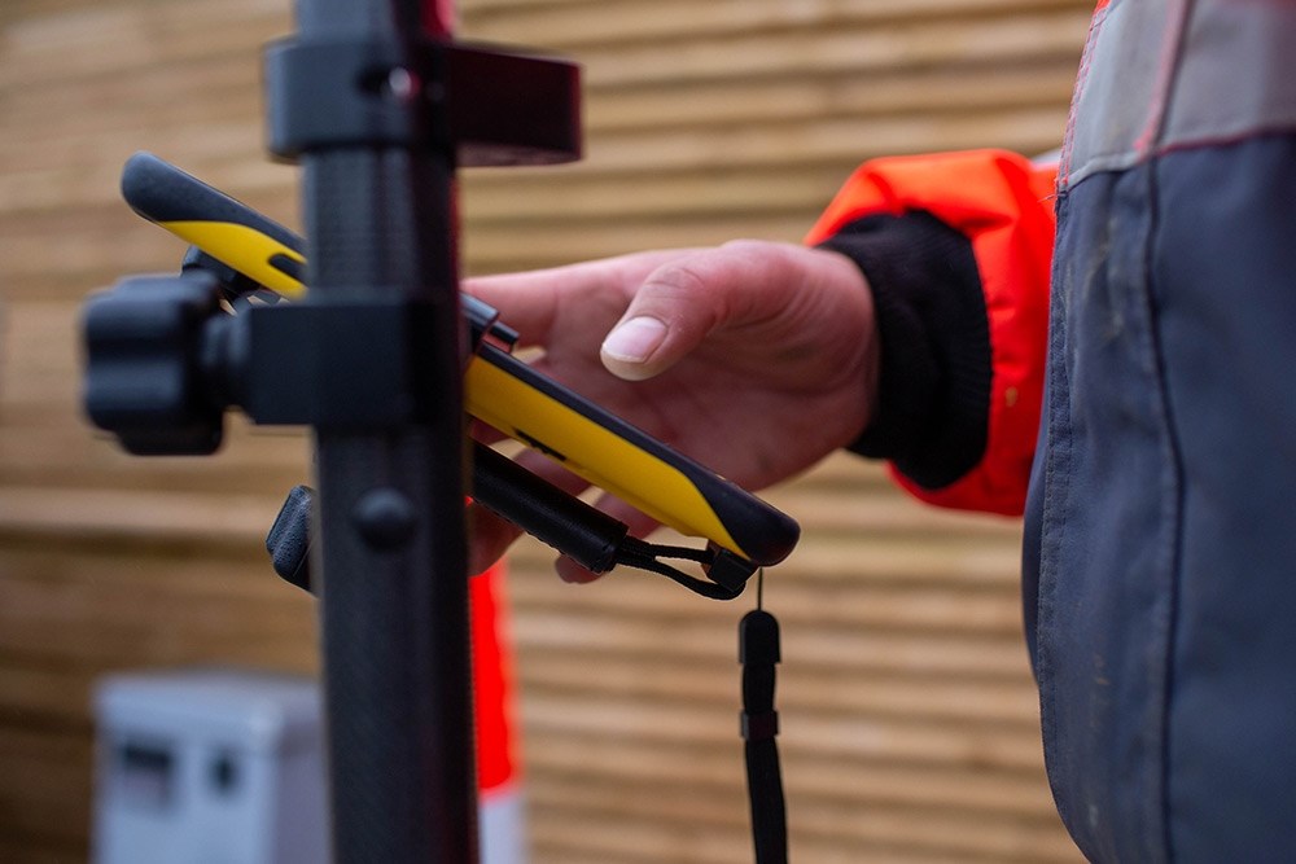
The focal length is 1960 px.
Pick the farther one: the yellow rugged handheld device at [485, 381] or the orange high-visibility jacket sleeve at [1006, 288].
The orange high-visibility jacket sleeve.
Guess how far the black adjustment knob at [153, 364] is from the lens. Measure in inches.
15.7 inches.
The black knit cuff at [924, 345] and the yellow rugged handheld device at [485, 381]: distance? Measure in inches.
9.0 inches.
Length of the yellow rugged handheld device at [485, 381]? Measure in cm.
18.8 centimeters.
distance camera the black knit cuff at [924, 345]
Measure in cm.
67.0 centimeters.
